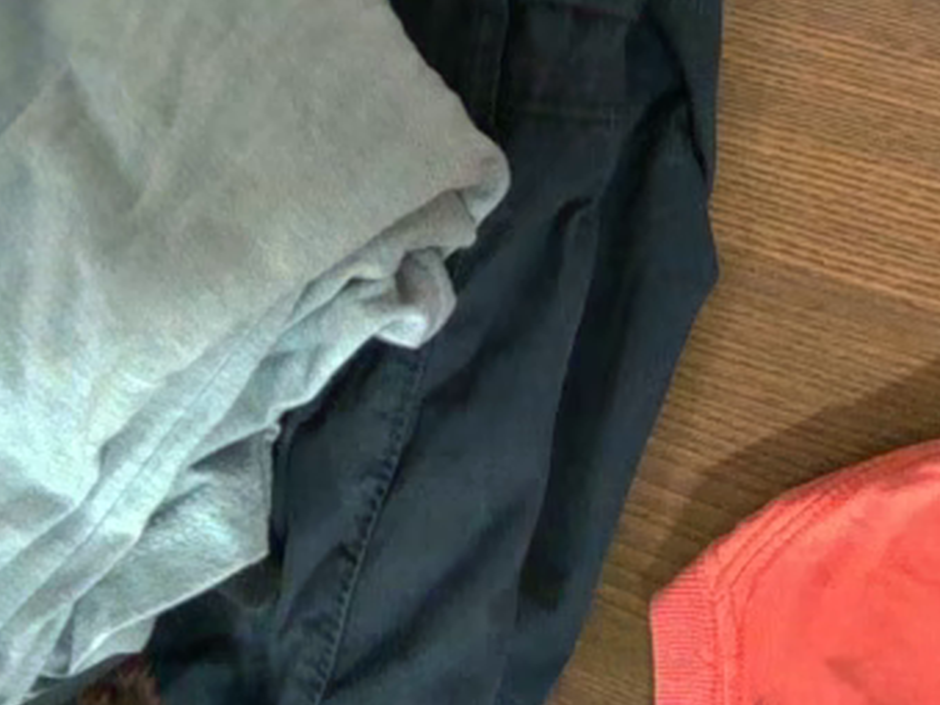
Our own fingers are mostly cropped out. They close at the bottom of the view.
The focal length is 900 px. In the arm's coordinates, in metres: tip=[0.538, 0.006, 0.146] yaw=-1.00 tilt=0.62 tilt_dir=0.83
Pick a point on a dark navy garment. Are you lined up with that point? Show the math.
Dark navy garment: at (465, 435)
Where the gripper would land, going straight down: (697, 588)
Gap right in the picture ≈ -0.053 m
Gap up in the picture ≈ 0.036 m
Picture right, in the arm's axes = (cos(yaw), sin(yaw)) = (cos(-1.00), sin(-1.00)) = (0.540, -0.841)
Picture up, in the arm's axes = (-sin(yaw), cos(yaw)) = (0.841, 0.540)
Move = gap right × picture right + gap up × picture up = -0.053 × (0.540, -0.841) + 0.036 × (0.841, 0.540) = (0.002, 0.064) m
Goal = tip + move = (0.538, 0.006) + (0.002, 0.064) = (0.540, 0.070) m
Length of the move = √(0.002² + 0.064²) = 0.064 m
Lined up (within 0.02 m)? 0.064 ≥ 0.02, so no
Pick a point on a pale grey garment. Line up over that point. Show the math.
Pale grey garment: at (23, 297)
Where the gripper would land, going straight down: (697, 588)
Gap right in the picture ≈ -0.131 m
Gap up in the picture ≈ 0.060 m
Picture right, in the arm's axes = (cos(yaw), sin(yaw)) = (cos(-1.00), sin(-1.00)) = (0.540, -0.841)
Picture up, in the arm's axes = (-sin(yaw), cos(yaw)) = (0.841, 0.540)
Move = gap right × picture right + gap up × picture up = -0.131 × (0.540, -0.841) + 0.060 × (0.841, 0.540) = (-0.020, 0.143) m
Goal = tip + move = (0.538, 0.006) + (-0.020, 0.143) = (0.518, 0.149) m
Length of the move = √((-0.020)² + 0.143²) = 0.144 m
Lined up before the move (within 0.02 m)? 0.144 ≥ 0.02, so no
